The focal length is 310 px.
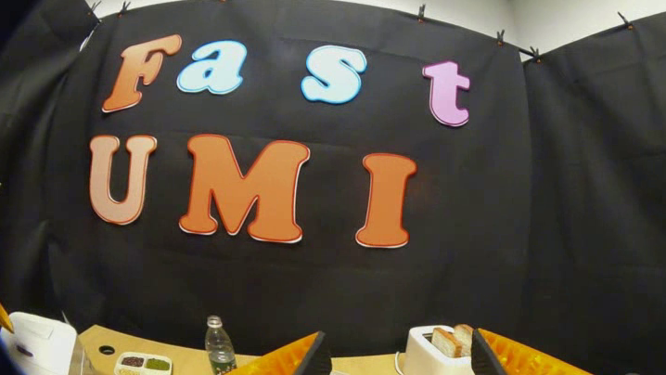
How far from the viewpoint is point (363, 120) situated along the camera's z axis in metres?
0.922

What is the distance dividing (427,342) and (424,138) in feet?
2.336

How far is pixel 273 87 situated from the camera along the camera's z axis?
882mm

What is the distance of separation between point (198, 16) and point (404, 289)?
4.352 feet

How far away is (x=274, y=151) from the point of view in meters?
0.857

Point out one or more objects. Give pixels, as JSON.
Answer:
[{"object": "compartment tray", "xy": [144, 368]}]

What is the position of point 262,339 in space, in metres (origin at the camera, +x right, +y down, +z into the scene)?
(-0.247, 0.521, 0.799)

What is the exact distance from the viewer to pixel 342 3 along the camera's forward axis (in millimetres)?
987

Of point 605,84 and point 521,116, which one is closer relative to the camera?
point 605,84

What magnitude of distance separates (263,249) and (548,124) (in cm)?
120.3

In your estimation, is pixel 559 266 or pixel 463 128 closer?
pixel 559 266

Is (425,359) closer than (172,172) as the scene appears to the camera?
Yes

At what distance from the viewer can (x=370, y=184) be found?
2.935ft

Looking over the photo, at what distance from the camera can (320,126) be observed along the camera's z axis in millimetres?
893

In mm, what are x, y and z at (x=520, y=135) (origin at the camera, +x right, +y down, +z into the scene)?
(767, -264, 1042)

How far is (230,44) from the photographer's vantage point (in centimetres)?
86.8

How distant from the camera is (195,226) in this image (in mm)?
809

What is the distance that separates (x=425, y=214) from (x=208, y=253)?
688 mm
